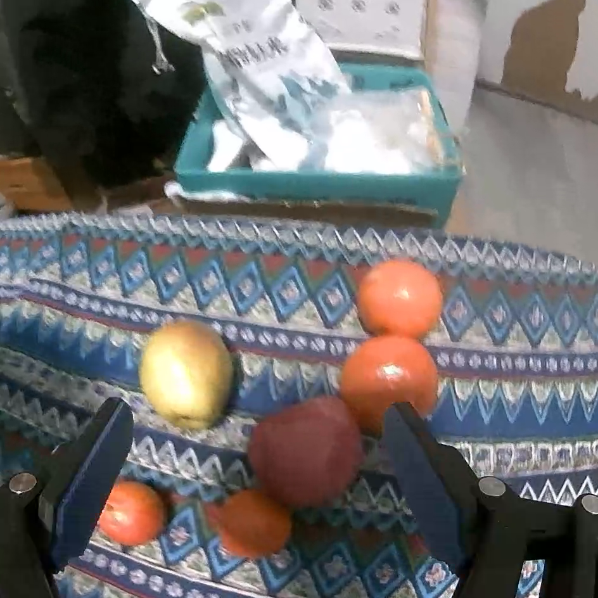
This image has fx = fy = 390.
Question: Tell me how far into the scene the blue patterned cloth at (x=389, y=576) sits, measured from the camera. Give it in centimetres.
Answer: roughly 20 cm

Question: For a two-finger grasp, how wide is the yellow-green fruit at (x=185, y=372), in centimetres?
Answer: roughly 6 cm

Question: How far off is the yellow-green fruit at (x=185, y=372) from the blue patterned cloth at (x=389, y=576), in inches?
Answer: roughly 8 in

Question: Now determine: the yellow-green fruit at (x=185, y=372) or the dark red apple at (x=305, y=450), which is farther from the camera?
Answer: the yellow-green fruit

